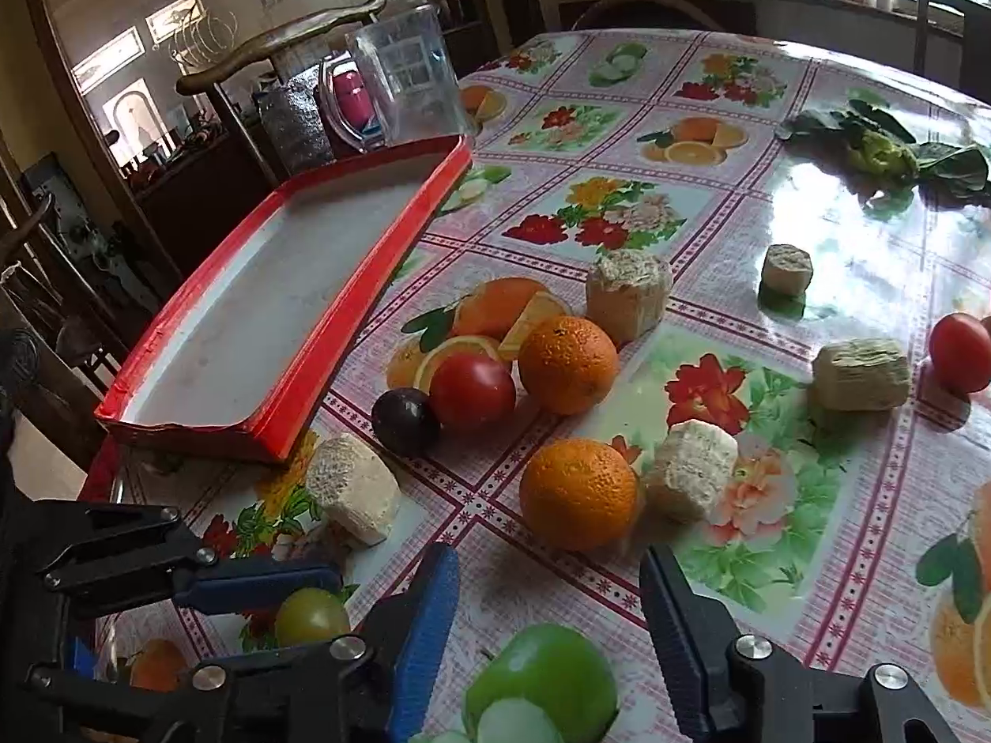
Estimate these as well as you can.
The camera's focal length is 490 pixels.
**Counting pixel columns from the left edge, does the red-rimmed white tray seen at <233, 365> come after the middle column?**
No

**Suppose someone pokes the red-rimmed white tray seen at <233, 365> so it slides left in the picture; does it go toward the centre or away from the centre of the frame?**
Away from the centre

